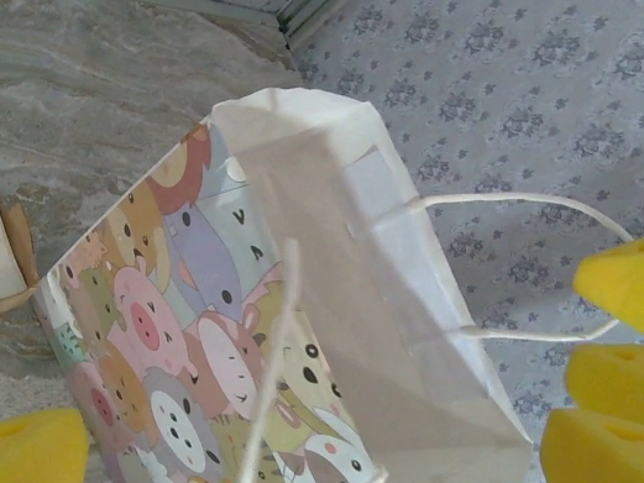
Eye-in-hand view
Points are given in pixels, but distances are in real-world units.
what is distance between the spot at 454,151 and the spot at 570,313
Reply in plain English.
Straight-line distance, the spot at 454,151 to the spot at 570,313: 25.3 cm.
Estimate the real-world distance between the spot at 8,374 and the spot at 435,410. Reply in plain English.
Straight-line distance, the spot at 8,374 to the spot at 435,410: 29.3 cm.
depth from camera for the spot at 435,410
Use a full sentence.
The depth of the spot at 435,410 is 28.9 cm.
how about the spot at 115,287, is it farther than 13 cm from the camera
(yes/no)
yes
